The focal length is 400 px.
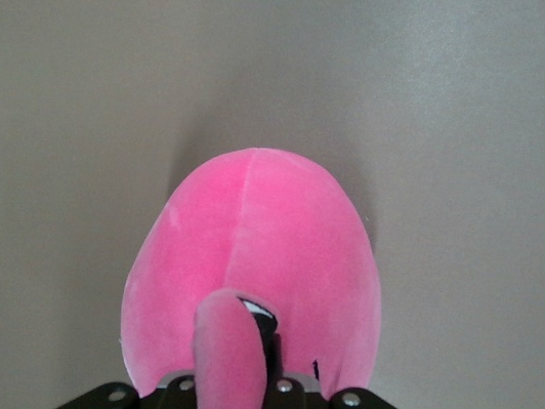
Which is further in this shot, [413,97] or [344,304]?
[413,97]

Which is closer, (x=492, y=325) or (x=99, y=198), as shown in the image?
(x=492, y=325)

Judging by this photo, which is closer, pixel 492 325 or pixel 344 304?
pixel 344 304

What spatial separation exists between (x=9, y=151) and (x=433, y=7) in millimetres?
332

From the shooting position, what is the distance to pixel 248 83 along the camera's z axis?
0.280 m

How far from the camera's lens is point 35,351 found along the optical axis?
34.8cm

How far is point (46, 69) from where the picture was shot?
1.005ft

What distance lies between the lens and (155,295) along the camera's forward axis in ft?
0.571

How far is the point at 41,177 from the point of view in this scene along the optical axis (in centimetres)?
32.1

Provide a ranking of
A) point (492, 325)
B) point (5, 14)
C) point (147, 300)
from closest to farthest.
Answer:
point (147, 300) < point (492, 325) < point (5, 14)

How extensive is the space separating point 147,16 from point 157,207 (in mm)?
137

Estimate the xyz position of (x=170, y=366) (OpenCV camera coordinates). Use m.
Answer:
(-0.042, 0.066, 0.158)

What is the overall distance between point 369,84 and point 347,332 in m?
0.165

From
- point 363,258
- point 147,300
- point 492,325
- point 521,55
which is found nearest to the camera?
point 147,300

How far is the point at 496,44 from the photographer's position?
248mm

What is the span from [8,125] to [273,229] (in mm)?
267

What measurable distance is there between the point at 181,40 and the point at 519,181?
24.7 centimetres

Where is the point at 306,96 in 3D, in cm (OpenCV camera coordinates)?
(2.3, -7.3, 27.4)

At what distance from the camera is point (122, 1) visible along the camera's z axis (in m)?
0.288

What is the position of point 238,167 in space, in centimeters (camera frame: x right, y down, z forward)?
(-1.7, -1.8, 20.1)

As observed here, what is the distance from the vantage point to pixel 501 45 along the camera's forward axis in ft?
0.813

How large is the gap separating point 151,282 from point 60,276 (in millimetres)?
198

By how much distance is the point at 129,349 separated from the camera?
0.596 ft
